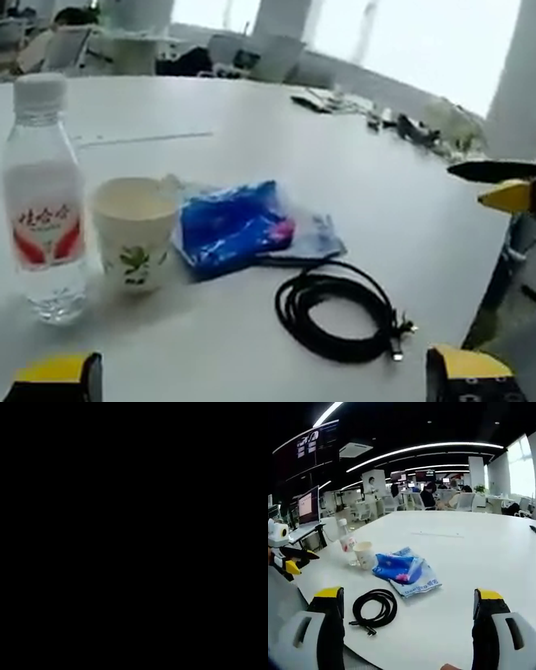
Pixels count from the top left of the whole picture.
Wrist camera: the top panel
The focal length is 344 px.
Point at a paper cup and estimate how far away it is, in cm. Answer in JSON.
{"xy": [132, 232], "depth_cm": 23.6}
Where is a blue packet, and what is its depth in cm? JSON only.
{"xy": [237, 226], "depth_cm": 36.1}
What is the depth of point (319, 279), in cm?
34.1
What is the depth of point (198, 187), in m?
0.439
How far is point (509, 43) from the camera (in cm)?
165.7
